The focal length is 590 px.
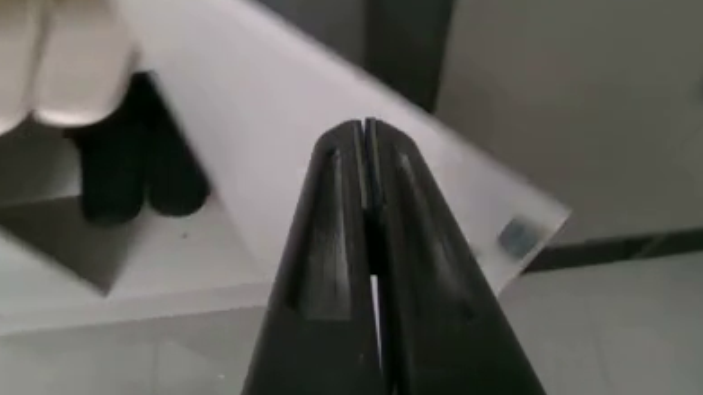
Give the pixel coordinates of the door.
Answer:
(290, 85)

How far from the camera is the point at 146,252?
0.91 meters

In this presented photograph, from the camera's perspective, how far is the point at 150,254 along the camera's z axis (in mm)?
911

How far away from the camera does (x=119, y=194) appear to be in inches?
27.18

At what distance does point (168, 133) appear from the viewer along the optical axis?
2.326 ft

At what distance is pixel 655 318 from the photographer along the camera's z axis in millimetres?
1017

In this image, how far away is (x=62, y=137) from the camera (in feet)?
2.44
